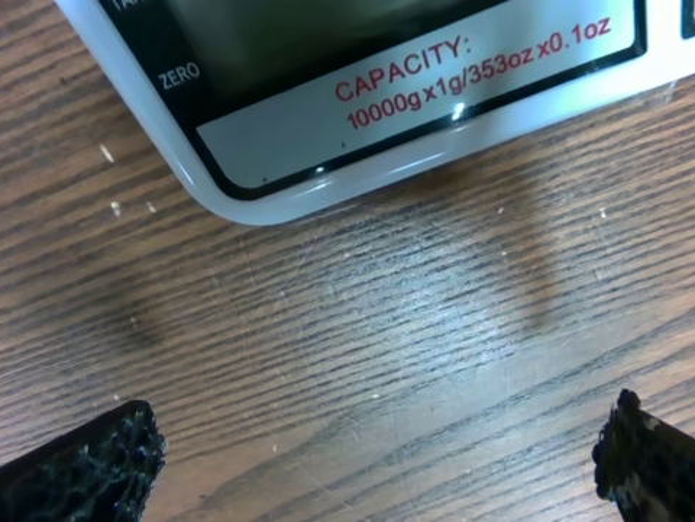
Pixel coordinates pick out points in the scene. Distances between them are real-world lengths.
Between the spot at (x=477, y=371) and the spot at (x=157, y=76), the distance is 9.3 cm.
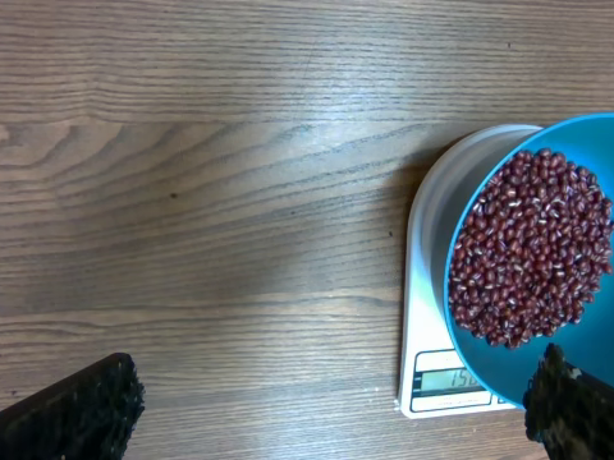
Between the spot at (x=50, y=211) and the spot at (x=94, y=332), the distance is 8.6 cm.
